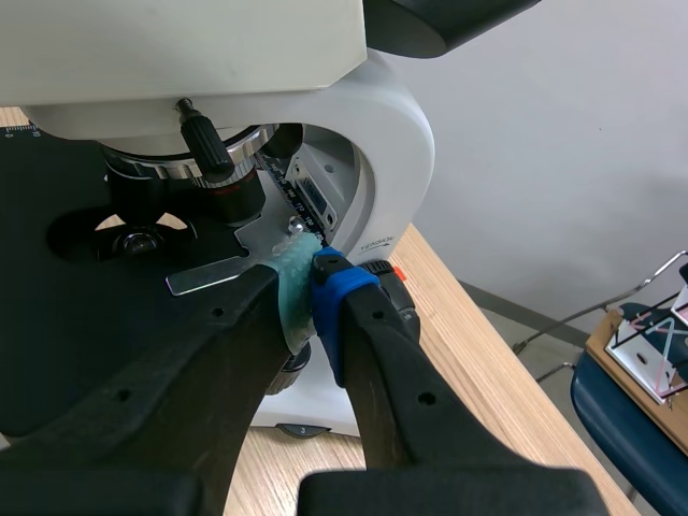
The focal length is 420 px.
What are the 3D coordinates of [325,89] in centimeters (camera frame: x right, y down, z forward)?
(-0.8, -5.2, 13.2)

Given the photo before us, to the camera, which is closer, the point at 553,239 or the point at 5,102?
the point at 5,102

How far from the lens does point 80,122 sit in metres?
0.11

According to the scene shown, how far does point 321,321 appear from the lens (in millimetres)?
116

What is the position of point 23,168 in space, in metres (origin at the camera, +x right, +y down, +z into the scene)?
(-0.142, -0.038, 0.180)

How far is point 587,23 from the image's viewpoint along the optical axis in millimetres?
829

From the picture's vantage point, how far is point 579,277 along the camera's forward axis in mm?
1337

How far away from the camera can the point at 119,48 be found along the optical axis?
0.09 meters

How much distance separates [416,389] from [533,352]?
5.405 ft

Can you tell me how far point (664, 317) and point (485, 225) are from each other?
0.51 m

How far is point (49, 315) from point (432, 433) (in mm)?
147

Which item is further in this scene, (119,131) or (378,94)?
(378,94)

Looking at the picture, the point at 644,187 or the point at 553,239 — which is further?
the point at 553,239

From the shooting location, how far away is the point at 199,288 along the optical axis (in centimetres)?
17.1

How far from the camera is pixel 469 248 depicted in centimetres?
133.7

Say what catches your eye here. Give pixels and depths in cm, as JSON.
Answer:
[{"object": "nosepiece", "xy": [162, 166], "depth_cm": 14.3}]

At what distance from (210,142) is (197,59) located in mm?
19

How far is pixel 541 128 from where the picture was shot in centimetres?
100.5
